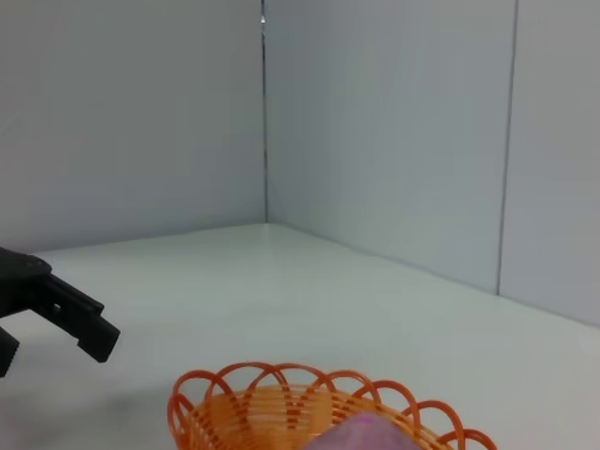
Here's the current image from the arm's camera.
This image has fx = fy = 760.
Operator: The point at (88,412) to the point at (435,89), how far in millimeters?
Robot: About 450 millimetres
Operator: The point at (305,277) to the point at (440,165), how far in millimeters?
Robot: About 170 millimetres
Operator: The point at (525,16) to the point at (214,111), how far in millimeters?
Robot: About 434 millimetres
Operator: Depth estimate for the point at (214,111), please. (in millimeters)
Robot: About 958 millimetres
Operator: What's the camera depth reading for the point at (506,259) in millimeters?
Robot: About 679 millimetres
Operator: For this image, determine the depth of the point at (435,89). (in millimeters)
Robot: About 734 millimetres
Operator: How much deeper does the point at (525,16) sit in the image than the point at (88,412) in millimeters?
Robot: About 183 millimetres
